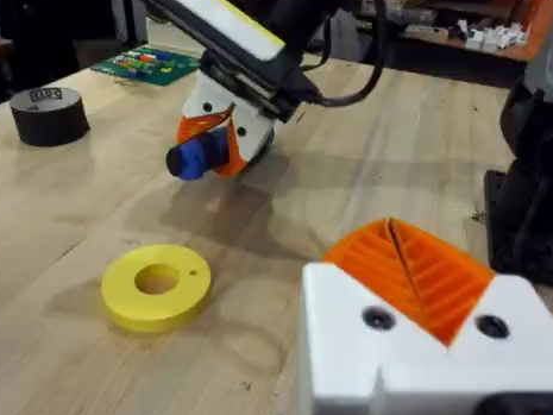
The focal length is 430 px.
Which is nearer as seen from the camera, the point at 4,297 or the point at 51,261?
the point at 4,297

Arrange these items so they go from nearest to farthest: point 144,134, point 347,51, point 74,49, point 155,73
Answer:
point 144,134, point 155,73, point 347,51, point 74,49

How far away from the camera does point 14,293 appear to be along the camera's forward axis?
36.5 cm

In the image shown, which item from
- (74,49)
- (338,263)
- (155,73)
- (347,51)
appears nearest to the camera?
(338,263)

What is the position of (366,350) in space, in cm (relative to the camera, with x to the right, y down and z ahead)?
(2.2, 3.5, 10.5)

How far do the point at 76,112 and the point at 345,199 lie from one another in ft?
1.21

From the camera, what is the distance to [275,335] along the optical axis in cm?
34.6

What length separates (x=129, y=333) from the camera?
0.34 meters

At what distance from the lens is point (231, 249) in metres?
0.43

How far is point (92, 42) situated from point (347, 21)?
1.18 meters

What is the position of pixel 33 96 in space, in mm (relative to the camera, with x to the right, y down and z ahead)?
(-326, -148, 588)

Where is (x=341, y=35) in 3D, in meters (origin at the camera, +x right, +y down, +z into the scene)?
(0.244, -0.641, 1.612)

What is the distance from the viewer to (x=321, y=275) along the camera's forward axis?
0.427 feet

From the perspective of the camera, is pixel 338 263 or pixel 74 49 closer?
pixel 338 263

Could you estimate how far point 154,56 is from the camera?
2.836 feet

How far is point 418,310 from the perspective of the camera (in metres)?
0.12

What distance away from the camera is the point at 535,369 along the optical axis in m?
0.09

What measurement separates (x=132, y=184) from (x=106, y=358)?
0.776ft

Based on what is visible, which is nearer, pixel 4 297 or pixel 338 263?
pixel 338 263

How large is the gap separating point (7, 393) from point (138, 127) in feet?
1.35

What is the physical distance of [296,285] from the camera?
0.39 m

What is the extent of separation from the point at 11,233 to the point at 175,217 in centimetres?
15.5

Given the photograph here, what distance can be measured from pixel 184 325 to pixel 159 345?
2.5 centimetres
